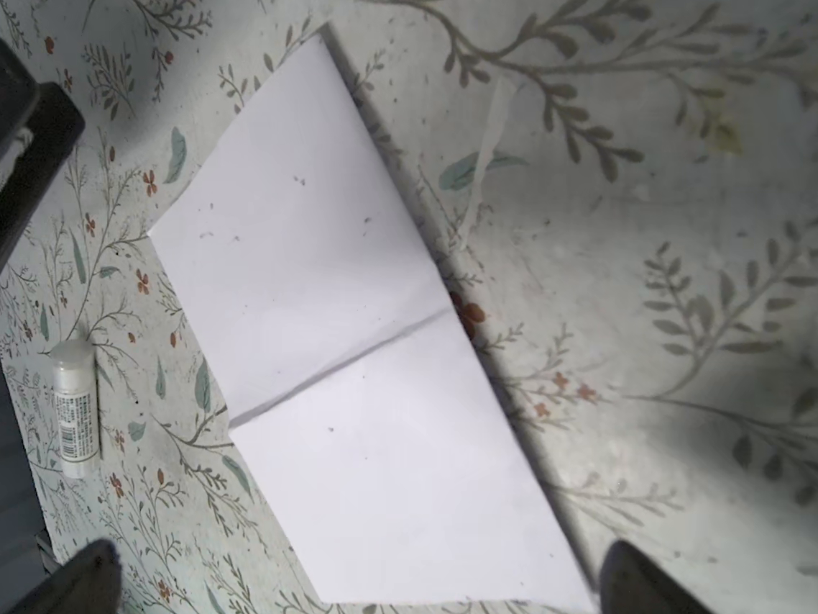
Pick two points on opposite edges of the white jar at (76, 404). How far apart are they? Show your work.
Physical size ≈ 9.8 cm
Edge pixels: (71, 340), (82, 478)
Size in pixels = √((82 − 71)² + (478 − 340)²) = 138 px
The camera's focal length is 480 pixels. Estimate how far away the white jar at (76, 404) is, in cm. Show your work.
Distance = focal length × physical size / size in pixels = 480 × 9.8 / 138 = 34.1 cm
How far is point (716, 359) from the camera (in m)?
0.102
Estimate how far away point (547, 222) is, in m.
0.118
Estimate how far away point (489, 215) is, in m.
0.128
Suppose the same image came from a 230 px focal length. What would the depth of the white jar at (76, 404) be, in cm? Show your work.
Distance = focal length × physical size / size in pixels = 230 × 9.8 / 138 = 16.3 cm
